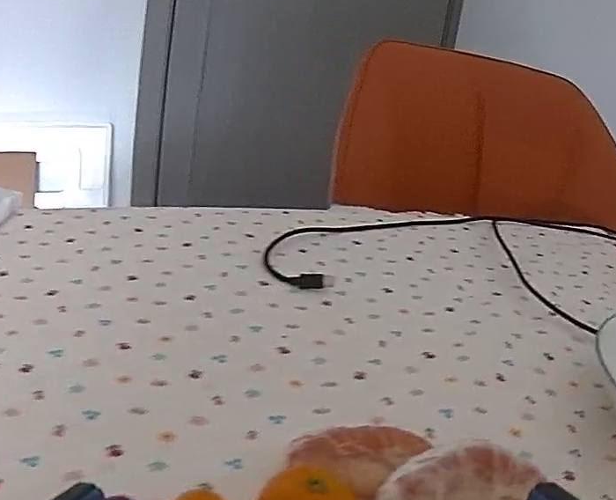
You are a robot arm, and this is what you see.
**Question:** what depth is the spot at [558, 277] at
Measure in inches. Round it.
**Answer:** 22

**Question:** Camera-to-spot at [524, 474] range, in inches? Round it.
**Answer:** 10

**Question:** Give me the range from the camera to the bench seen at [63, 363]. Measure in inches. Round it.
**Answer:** 13

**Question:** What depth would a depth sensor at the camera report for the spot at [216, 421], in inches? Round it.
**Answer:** 12

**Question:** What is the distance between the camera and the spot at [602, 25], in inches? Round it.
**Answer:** 51

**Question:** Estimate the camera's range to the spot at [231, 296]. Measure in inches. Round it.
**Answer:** 17

